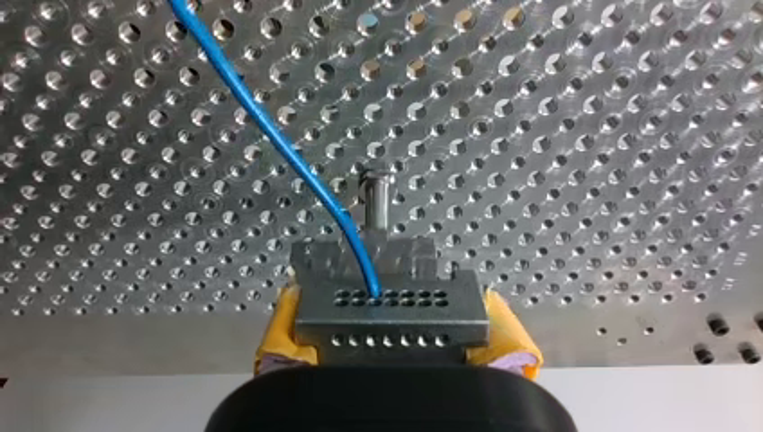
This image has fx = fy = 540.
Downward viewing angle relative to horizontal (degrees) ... 52
